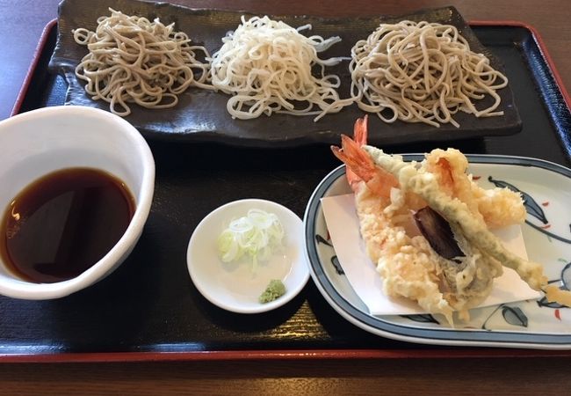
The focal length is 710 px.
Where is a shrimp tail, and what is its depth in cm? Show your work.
Position in the image: (356, 154)
Edge pixels: (355, 121), (357, 181)
Size in pixels = sqrt((357 - 355)^2 + (181 - 121)^2) = 60 px
Actual size ≈ 4.4 cm
Distance = focal length * actual size / size in pixels = 710 * 4.4 / 60 = 52.1 cm
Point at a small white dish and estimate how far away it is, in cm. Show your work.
Position in the image: (242, 273)
Edge pixels: (188, 264), (305, 257)
Size in pixels = sqrt((305 - 188)^2 + (264 - 257)^2) = 117 px
Actual size ≈ 8.6 cm
Distance = focal length * actual size / size in pixels = 710 * 8.6 / 117 = 52.2 cm
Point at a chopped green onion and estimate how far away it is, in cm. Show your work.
Position in the image: (251, 237)
Edge pixels: (220, 251), (281, 224)
Size in pixels = sqrt((281 - 220)^2 + (251 - 224)^2) = 67 px
Actual size ≈ 4.9 cm
Distance = focal length * actual size / size in pixels = 710 * 4.9 / 67 = 51.9 cm
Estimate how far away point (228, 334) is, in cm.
49.5
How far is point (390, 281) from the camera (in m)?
0.478
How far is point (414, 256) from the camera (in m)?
0.489
